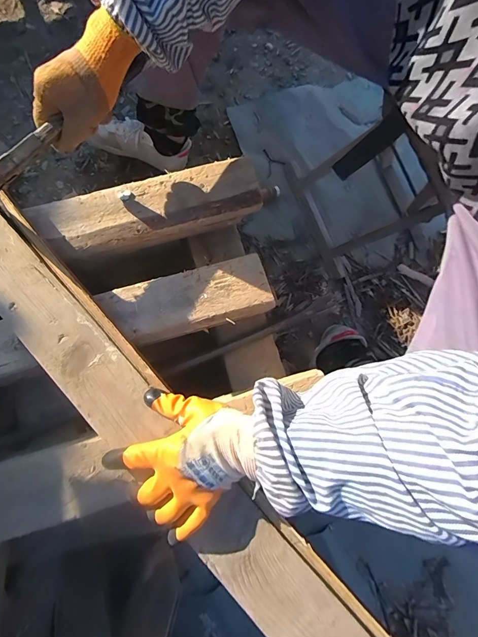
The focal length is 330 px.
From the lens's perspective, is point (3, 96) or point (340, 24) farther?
point (3, 96)

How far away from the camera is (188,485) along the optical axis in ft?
1.270

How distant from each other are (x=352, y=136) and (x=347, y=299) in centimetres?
40.4

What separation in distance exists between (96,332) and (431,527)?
36.9cm

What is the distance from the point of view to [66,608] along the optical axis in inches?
22.78

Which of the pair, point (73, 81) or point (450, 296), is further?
point (450, 296)

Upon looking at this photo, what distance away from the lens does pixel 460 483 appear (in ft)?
0.909

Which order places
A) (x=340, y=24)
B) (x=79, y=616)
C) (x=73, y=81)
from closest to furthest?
(x=73, y=81) → (x=340, y=24) → (x=79, y=616)

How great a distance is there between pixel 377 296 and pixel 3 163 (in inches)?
30.86

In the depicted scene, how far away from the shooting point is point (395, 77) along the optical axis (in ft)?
1.059

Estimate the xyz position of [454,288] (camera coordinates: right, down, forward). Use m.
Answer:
(0.226, -0.041, 0.403)

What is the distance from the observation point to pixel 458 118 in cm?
24.3

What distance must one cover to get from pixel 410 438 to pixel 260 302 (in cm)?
24.4

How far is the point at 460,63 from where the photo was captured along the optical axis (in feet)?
0.799

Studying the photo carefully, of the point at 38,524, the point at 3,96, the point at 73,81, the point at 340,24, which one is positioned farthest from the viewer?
the point at 3,96

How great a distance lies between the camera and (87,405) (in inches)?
15.71

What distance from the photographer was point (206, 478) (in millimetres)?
385

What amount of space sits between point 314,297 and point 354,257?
0.142m

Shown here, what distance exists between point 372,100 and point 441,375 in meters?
0.824

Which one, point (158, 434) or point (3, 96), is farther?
point (3, 96)

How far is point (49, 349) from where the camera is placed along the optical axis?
1.286ft

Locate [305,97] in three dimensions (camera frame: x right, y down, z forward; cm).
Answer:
(16.7, -58.6, 82.5)

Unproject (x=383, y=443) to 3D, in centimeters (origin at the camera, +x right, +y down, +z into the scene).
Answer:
(11.2, 9.6, 31.5)
